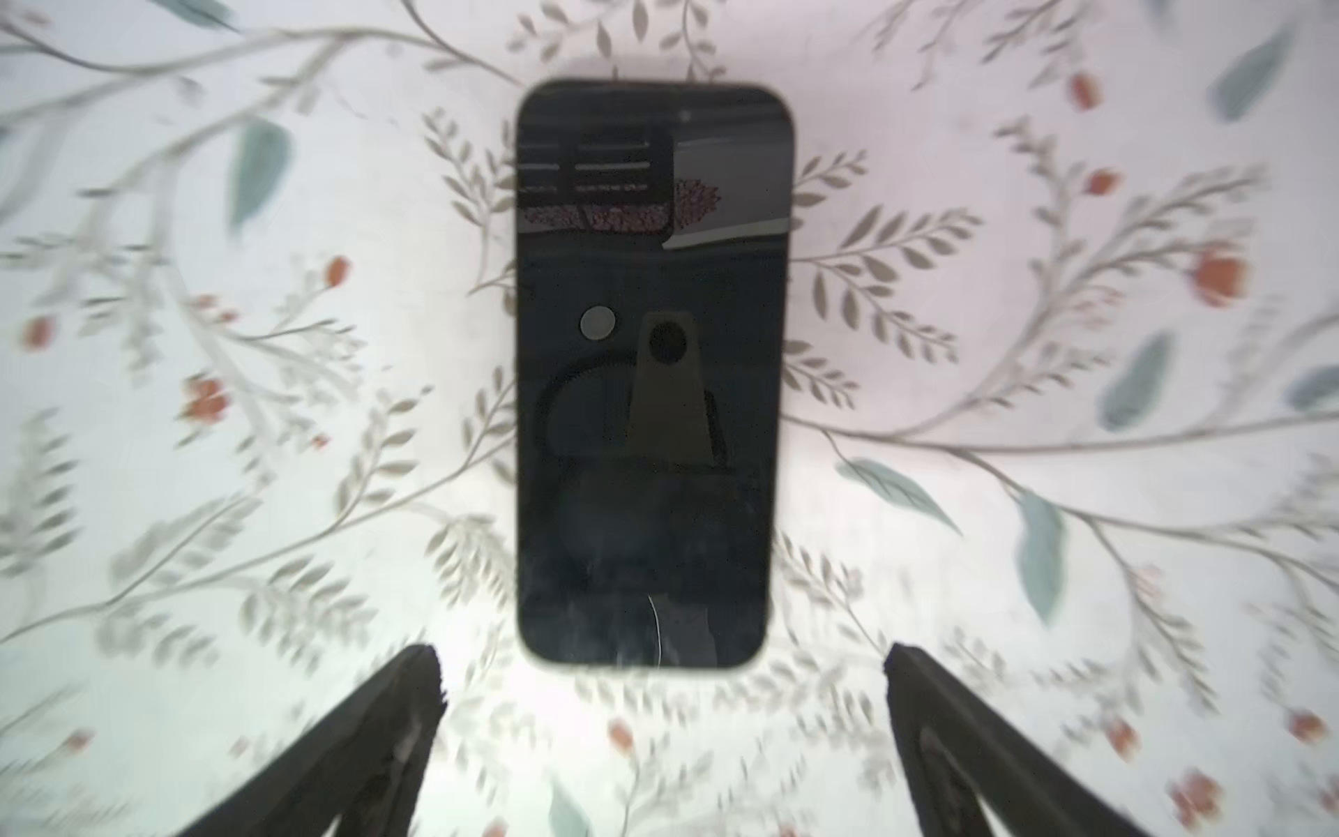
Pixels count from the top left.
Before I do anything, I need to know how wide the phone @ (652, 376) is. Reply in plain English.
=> 71mm, roughly.
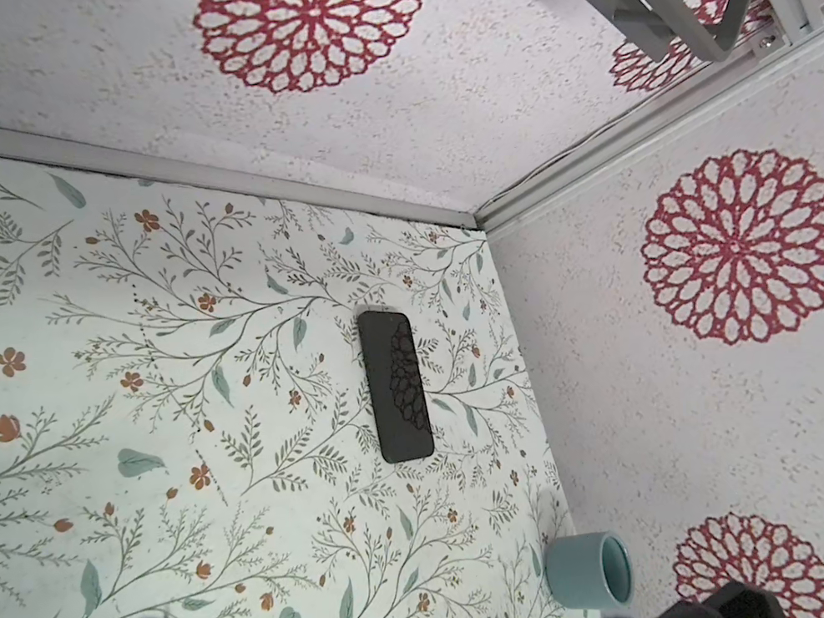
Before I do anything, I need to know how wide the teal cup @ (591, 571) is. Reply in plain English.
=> 98mm, roughly.
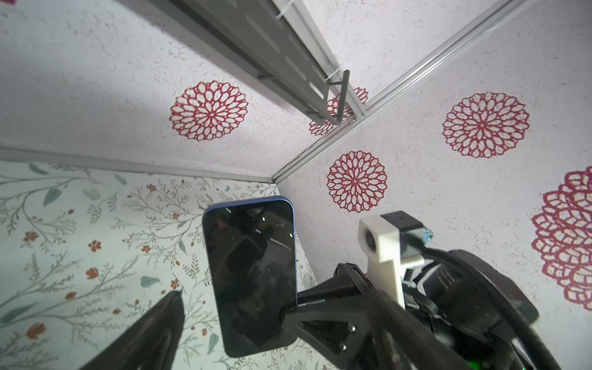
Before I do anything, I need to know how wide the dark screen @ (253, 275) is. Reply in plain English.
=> 65mm, roughly.
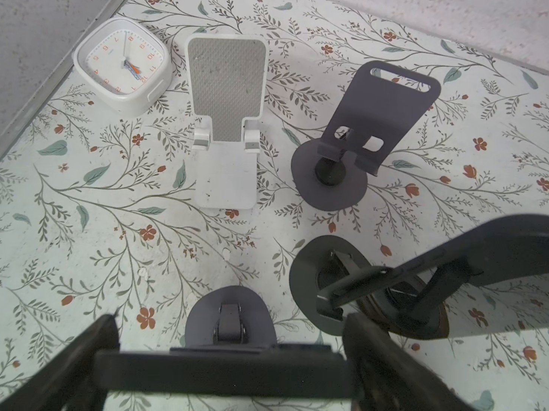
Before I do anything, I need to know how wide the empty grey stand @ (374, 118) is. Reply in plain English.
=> 60mm, roughly.
